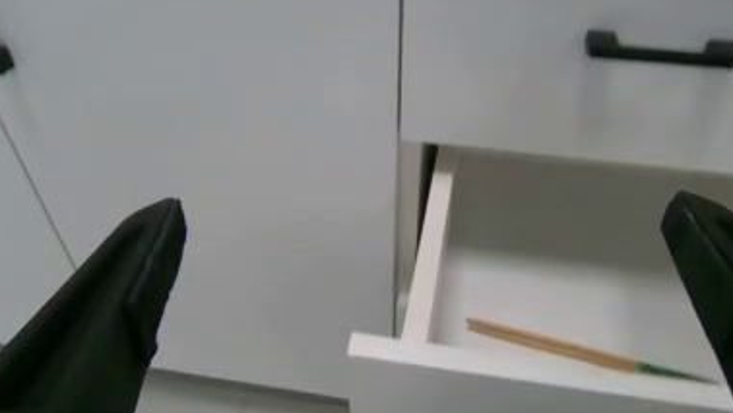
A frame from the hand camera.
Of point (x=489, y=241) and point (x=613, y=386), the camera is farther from point (x=489, y=241).
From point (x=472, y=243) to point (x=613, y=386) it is 33.9 cm.
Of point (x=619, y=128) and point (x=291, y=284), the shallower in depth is point (x=619, y=128).
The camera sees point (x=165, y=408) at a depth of 94.0 cm.
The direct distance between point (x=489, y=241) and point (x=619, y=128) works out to 23.1 cm.
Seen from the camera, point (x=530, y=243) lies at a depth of 70.2 cm.
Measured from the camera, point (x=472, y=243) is 70.4 cm away.
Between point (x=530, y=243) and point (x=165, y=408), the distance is 60.1 cm.
